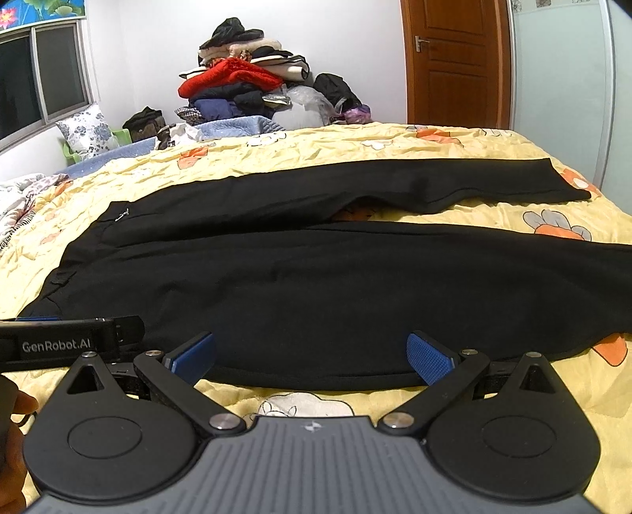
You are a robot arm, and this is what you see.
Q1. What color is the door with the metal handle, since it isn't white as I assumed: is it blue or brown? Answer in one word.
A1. Brown

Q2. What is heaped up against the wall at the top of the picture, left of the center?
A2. It is a pile of folded clothes and other fabric items.

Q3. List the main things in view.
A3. Black pants, bed, yellow bedding, pillow, clothes pile, window, doors, gripper

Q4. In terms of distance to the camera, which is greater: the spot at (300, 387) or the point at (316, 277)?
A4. The point at (316, 277), I'd say.

